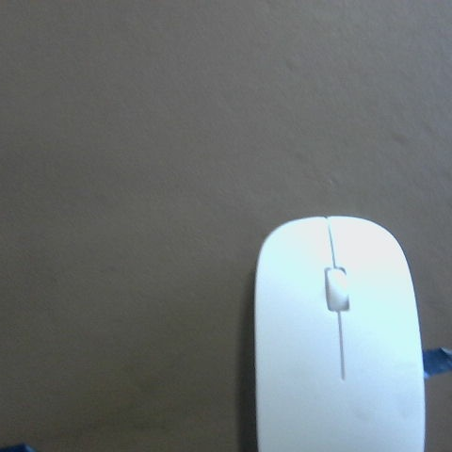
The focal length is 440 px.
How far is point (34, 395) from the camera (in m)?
0.16
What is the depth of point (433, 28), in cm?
17.9
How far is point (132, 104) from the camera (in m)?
0.17
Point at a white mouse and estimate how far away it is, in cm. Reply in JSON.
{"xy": [341, 367], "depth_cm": 14.3}
